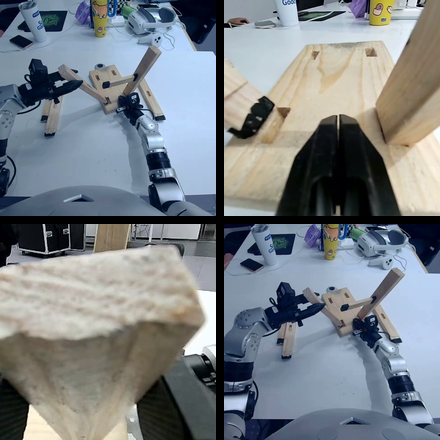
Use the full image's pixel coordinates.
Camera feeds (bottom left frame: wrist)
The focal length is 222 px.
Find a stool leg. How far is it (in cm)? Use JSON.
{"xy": [85, 329], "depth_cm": 4.5}
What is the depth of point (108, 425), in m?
0.106
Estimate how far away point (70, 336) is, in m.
0.045
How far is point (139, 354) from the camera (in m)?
0.053
